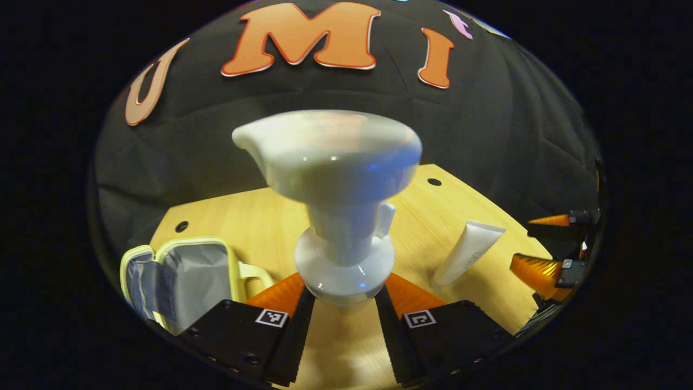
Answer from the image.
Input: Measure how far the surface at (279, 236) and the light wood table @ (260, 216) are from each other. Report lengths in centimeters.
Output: around 11.0 centimeters
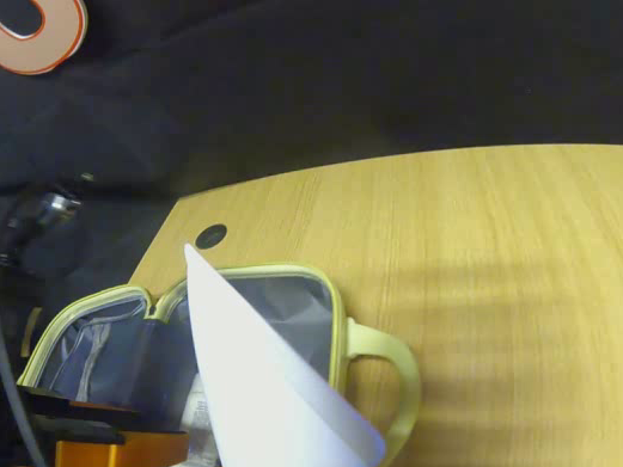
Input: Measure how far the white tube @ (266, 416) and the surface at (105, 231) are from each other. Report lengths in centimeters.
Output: around 67.1 centimeters
